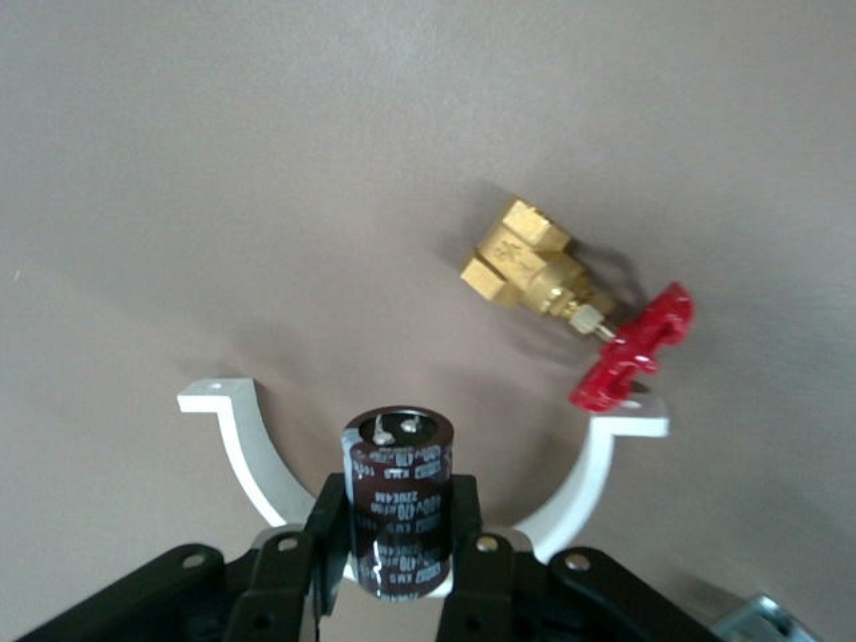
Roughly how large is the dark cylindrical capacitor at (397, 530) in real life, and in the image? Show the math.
Real size ≈ 5.3 cm
Edge pixels: (397, 407), (397, 601)
Size in pixels = 601 − 407 = 194 px
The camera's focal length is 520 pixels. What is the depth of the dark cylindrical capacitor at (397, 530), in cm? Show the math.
Depth = focal length × real size / size in pixels = 520 × 5.3 / 194 = 14.2 cm
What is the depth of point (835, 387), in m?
0.188
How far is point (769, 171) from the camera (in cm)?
17.4
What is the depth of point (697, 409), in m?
0.201
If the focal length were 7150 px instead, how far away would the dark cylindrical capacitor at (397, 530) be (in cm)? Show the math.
Depth = focal length × real size / size in pixels = 7150 × 5.3 / 194 = 195.3 cm
